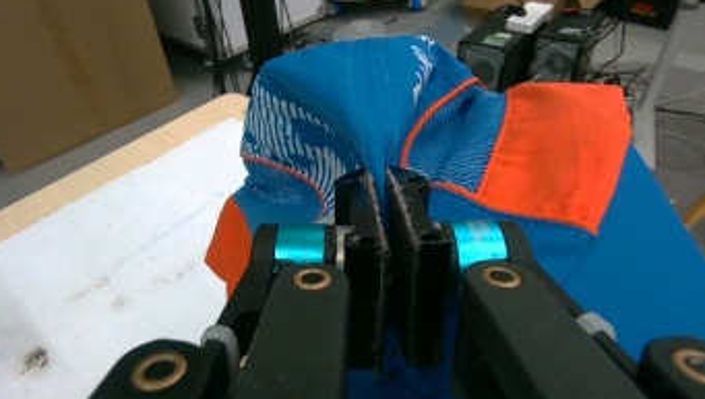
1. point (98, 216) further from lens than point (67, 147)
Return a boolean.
false
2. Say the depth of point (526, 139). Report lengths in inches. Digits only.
7
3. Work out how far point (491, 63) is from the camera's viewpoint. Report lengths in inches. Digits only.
58
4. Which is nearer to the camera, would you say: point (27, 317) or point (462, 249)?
point (462, 249)
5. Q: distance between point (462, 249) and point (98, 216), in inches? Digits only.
20
